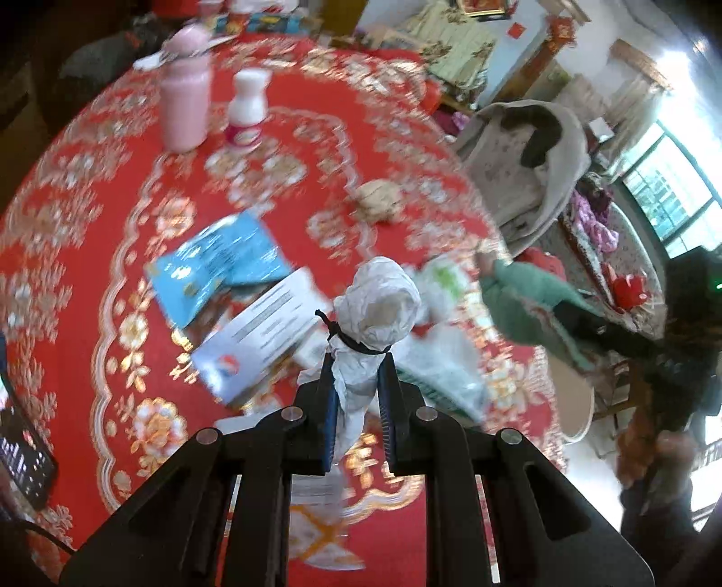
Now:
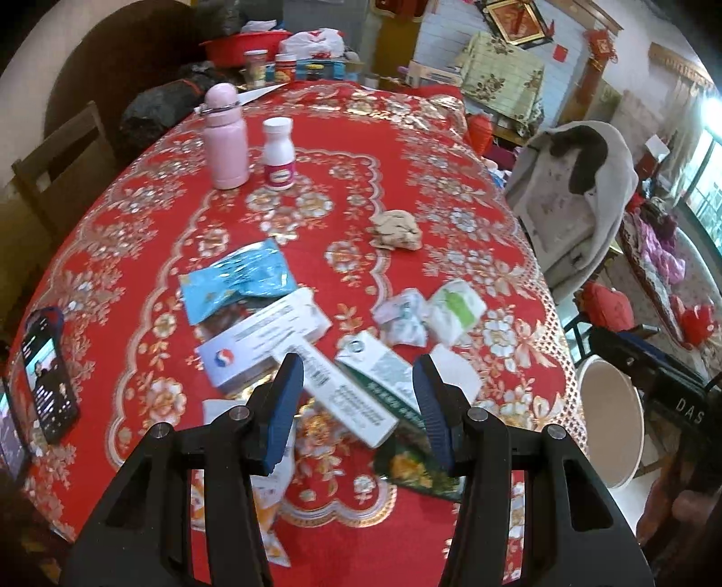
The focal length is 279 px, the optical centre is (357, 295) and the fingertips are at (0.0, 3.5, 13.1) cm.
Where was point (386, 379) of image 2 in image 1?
[418, 367]
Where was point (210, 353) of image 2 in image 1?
[208, 361]
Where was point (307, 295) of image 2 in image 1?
[307, 277]
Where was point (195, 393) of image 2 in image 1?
[196, 414]
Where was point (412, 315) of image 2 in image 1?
[415, 295]
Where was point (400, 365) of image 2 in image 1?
[422, 350]
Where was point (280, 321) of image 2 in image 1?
[283, 312]
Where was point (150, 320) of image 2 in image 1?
[112, 326]
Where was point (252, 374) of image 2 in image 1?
[259, 378]
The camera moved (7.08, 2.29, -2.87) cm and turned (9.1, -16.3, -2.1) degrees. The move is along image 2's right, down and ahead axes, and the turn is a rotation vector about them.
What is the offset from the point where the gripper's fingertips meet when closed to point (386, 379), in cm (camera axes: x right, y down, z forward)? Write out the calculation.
Same point in image 1: (418, 367)
Lens distortion: small
Without the rotation = (418, 367) rotated by (-9.1, 16.3, 2.1) degrees = (512, 433)
Parallax in x = 512 - 386 = 126 px
Pixels from centre = 512 - 357 = 155 px
Depth = (focal length * move right - pixels from centre * move ahead) / parallax = (279 * 7.08 - 155 * (-2.87)) / 126 = (1975.32 - (-444.85)) / 126 = 2420.17 / 126 = 19.2 cm
Right of the camera: about 2.1 cm
Down from the camera: about 6.0 cm
Offset = (right, down, depth) - fingertips = (2.1, 6.0, 19.2) - (0.0, 3.5, 13.1) = (2.1, 2.5, 6.1) cm
Between the fingers? no
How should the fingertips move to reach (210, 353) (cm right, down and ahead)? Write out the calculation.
Same point in image 1: (208, 361)
Lens distortion: noticeable, but triangulation still works here
Without the rotation = (208, 361) rotated by (-9.1, 16.3, 2.1) degrees = (291, 397)
Parallax in x = 291 - 210 = 81 px
Pixels from centre = 291 - 357 = -66 px
Depth = (focal length * move right - pixels from centre * move ahead) / parallax = (279 * 7.08 - (-66) * (-2.87)) / 81 = (1975.32 - 189.42) / 81 = 1785.9 / 81 = 22.0 cm
Right of the camera: about -13.0 cm
Down from the camera: about 5.2 cm
Offset = (right, down, depth) - fingertips = (-13.0, 5.2, 22.0) - (0.0, 3.5, 13.1) = (-13.0, 1.7, 8.9) cm
Between the fingers? no
